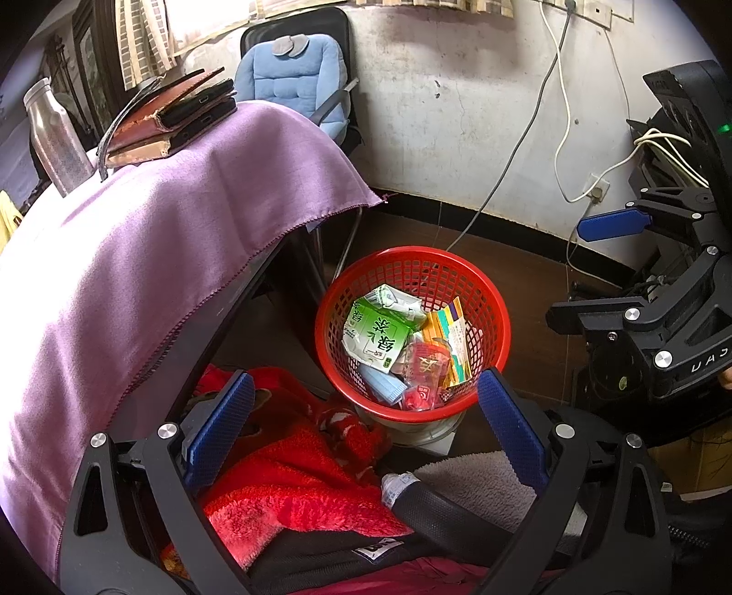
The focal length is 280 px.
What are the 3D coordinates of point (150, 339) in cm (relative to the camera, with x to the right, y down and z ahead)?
(-13.1, 2.8, 13.2)

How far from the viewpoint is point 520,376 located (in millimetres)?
777

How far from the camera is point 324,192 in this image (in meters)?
0.227

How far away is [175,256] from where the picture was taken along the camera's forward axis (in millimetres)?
142

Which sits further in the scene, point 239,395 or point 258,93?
point 258,93

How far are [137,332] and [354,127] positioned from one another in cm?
96.1

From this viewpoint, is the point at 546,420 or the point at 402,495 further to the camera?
the point at 402,495

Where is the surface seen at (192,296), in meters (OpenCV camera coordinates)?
(-0.113, 0.002, 0.159)

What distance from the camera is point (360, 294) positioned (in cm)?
35.8

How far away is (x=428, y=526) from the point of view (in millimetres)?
149

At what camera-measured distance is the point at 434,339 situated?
0.344m

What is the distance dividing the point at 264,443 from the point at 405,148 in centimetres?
98.9

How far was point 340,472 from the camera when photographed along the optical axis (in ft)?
0.734

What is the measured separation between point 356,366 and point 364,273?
0.412ft

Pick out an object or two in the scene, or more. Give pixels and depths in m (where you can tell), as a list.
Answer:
- green tea carton [375, 336]: 0.349 m
- metal bottle [55, 133]
- red fleece blanket [284, 466]: 0.203 m
- purple cloth [182, 228]: 0.143 m
- blue mask [382, 387]: 0.350 m
- red mesh basket [414, 251]

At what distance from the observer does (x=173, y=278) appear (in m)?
0.143

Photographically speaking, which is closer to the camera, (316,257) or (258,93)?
(316,257)

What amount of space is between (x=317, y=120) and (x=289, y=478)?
0.647 metres
